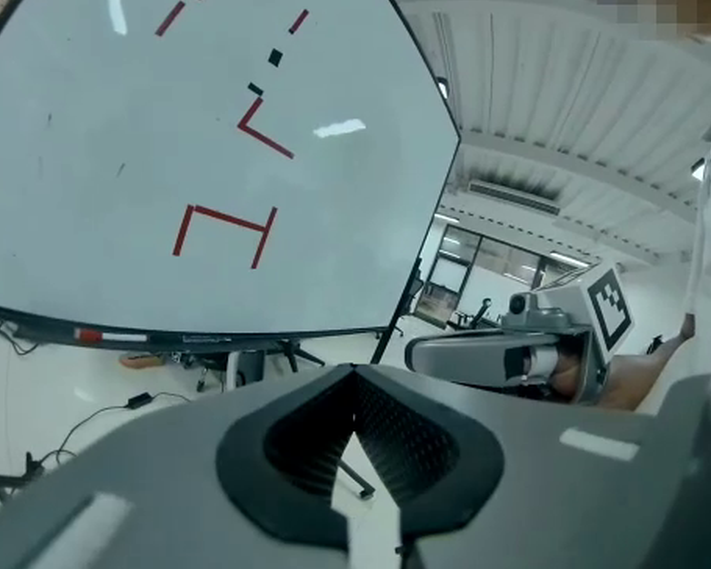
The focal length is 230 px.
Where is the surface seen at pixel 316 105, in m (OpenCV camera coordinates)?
(-0.075, -0.337, 0.368)

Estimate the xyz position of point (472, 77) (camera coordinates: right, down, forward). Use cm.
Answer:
(105.3, -178.9, 148.0)

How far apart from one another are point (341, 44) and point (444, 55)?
1.903 m

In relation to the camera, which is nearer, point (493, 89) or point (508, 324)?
point (508, 324)

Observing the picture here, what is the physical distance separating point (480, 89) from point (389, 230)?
82.46 inches

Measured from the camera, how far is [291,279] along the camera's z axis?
1.653 feet

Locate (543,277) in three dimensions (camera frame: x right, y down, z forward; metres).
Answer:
(4.035, -0.051, 4.330)

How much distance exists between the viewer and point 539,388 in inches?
5.93

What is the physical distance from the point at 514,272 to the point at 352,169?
206.68 inches

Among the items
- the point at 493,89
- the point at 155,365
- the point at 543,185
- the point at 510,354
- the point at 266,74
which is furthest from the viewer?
the point at 543,185

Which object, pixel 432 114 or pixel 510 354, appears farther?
pixel 432 114

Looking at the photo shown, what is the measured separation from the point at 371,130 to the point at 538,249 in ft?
17.185

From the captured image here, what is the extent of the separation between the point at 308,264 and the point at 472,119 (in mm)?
2692

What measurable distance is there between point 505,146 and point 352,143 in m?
2.682

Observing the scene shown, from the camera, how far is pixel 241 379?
1.406 meters

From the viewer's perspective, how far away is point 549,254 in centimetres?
403.3

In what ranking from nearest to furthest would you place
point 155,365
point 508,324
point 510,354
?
point 510,354
point 508,324
point 155,365

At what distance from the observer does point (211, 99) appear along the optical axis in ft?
0.805

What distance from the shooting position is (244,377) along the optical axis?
4.677 feet

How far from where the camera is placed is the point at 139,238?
25.9 centimetres

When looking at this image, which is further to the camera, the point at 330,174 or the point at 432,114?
the point at 432,114

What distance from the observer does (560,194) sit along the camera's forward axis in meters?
2.580

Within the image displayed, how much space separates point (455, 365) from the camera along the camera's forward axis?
15.0 cm
